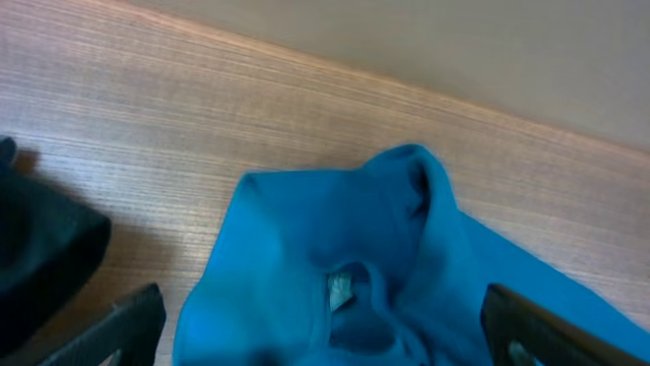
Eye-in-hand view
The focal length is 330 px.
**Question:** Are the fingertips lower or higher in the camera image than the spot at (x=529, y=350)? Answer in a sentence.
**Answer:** The fingertips are higher in the camera image.

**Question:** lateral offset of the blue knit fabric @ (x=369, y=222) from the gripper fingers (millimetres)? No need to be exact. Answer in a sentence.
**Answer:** The left/right displacement of the blue knit fabric relative to the tool tip is 30 millimetres to the right.

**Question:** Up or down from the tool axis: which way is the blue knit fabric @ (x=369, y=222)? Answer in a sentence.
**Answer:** In the gripper's frame, pointing straight at the blue knit fabric @ (x=369, y=222) requires the gripper to move down.

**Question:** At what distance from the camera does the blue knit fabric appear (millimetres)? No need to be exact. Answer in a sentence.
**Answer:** The z-distance from the camera to the blue knit fabric is 221 millimetres.

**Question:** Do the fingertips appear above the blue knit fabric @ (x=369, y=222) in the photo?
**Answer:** No.

